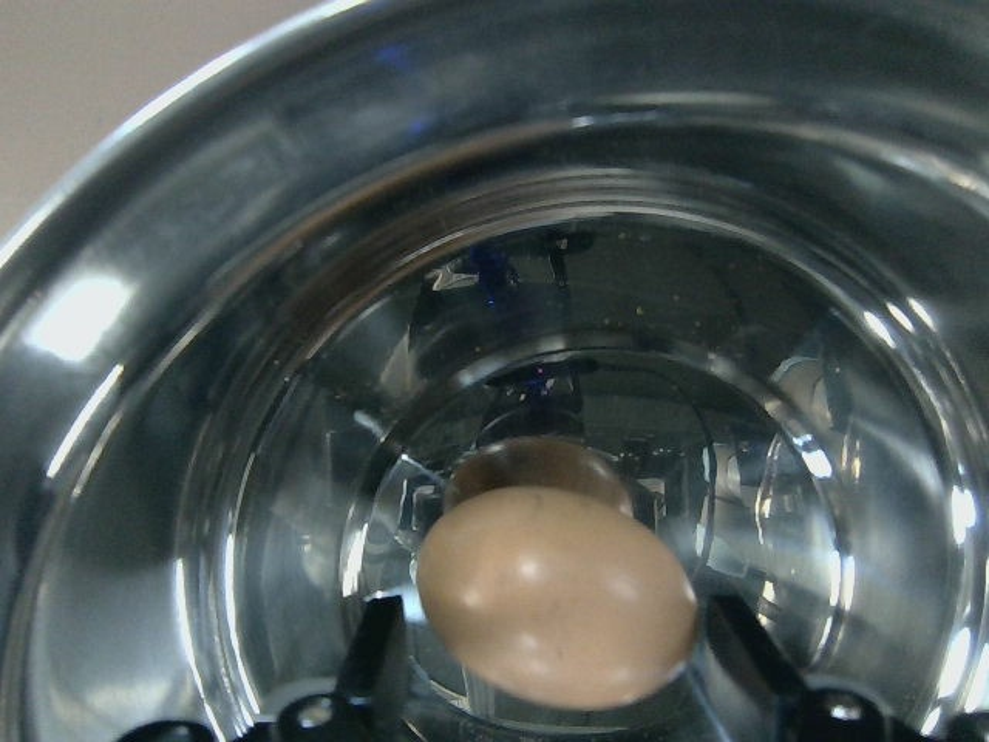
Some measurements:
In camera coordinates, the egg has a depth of 0.133 meters.
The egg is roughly 0.057 meters across.
